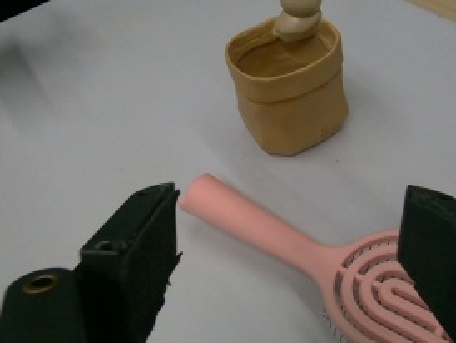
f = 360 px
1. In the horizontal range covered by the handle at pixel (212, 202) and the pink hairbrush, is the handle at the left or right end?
Left.
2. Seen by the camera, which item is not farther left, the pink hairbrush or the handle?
The pink hairbrush.
